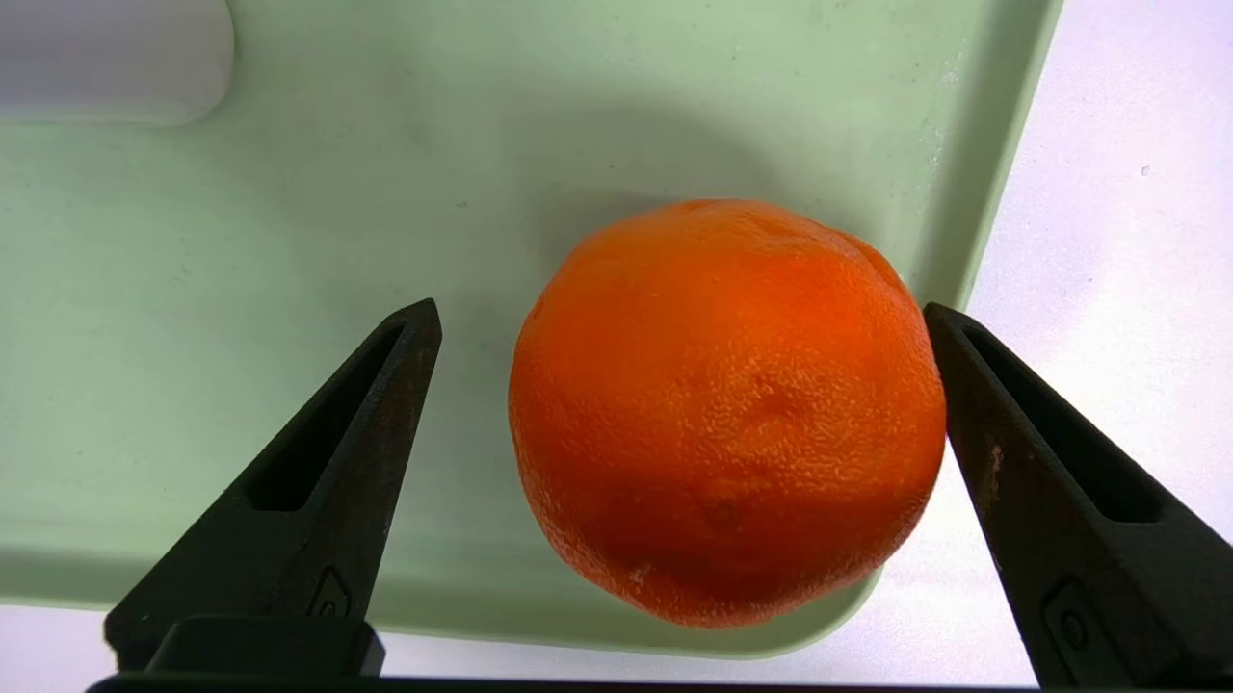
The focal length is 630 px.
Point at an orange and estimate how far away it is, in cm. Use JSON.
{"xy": [729, 407], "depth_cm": 8.0}
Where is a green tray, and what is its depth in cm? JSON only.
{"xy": [438, 133], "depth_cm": 13.4}
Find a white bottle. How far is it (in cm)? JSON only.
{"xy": [109, 61], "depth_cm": 10.0}
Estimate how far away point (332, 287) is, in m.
0.144
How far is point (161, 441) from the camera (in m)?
0.157
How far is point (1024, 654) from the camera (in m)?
0.187
